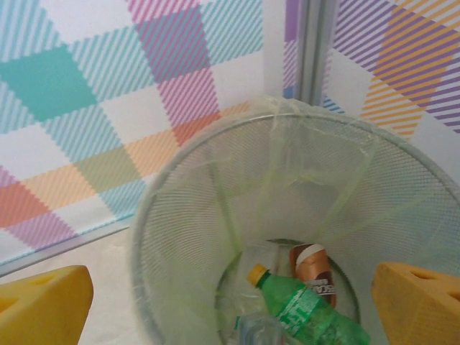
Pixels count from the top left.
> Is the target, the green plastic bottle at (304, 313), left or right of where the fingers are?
Right
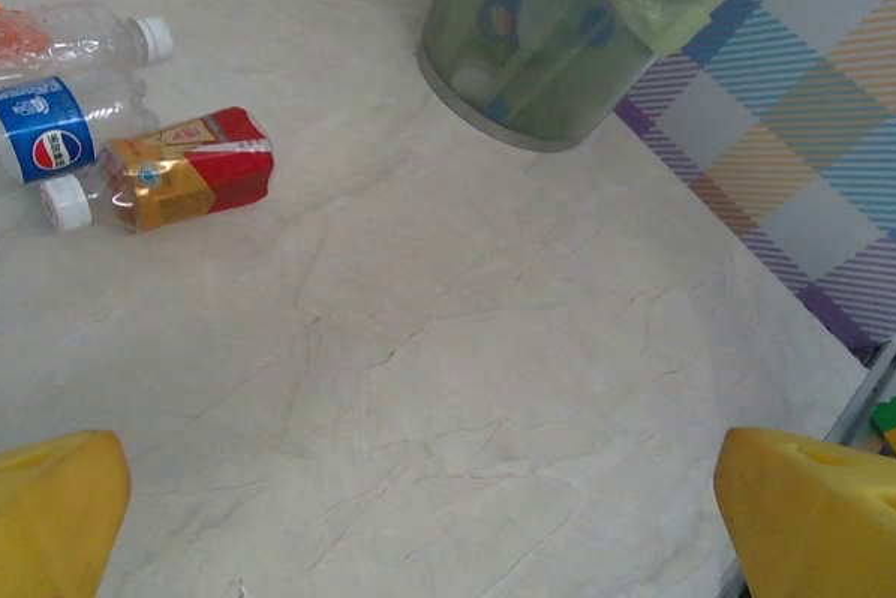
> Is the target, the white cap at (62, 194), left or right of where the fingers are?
Left
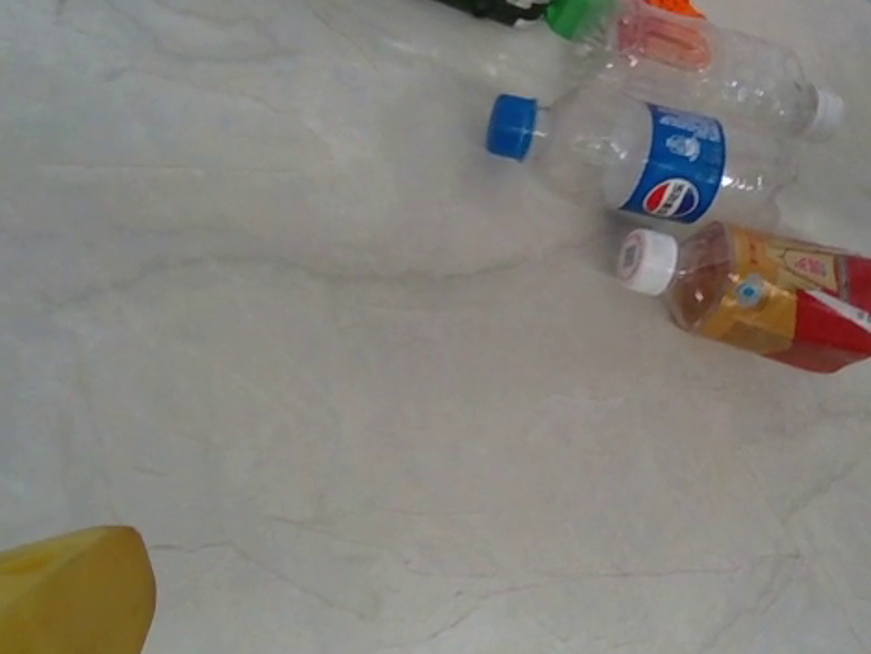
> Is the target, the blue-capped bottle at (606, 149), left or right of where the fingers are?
Right
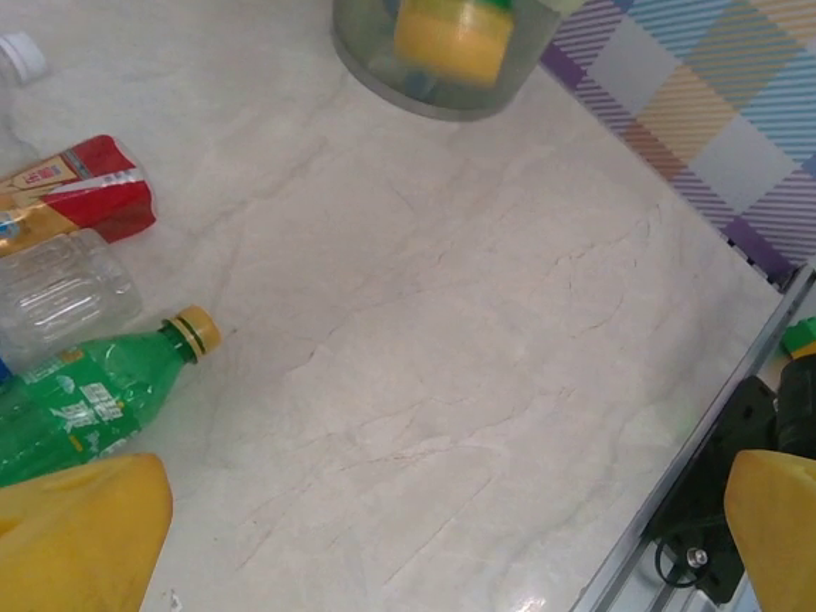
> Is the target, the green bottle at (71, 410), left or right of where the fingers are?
Left
